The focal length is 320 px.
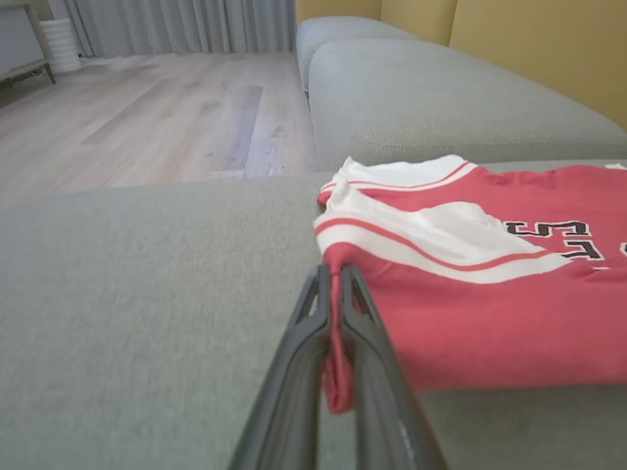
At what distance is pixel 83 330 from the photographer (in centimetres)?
18.3

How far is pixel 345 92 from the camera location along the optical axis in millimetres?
729

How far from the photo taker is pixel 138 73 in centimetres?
250.3

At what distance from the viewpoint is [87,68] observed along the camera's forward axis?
271.7 cm

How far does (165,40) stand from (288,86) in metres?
1.811

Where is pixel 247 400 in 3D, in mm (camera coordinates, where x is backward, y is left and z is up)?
(-146, 31, -77)

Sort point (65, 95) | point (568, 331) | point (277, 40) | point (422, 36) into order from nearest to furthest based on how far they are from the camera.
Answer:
1. point (568, 331)
2. point (422, 36)
3. point (65, 95)
4. point (277, 40)

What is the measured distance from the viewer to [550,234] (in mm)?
219

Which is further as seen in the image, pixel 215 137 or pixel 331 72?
pixel 215 137

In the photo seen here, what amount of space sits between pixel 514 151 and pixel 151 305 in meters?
0.564

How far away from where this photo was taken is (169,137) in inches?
56.53

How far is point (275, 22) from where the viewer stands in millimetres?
3079

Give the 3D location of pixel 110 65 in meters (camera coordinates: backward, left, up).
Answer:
(-2.775, 1.704, 1.427)

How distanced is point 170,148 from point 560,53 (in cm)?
134.5

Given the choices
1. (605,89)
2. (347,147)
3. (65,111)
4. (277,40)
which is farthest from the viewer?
(277,40)

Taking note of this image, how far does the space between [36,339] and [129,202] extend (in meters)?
0.161

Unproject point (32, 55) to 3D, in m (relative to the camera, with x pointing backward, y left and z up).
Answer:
(-2.086, 1.797, 1.152)

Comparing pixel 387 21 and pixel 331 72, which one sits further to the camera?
pixel 387 21

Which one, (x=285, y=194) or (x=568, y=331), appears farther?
(x=285, y=194)

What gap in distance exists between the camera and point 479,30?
113.1 cm

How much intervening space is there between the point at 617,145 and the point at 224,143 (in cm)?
126.8

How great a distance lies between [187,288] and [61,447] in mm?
96

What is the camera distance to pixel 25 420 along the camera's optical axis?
144 millimetres
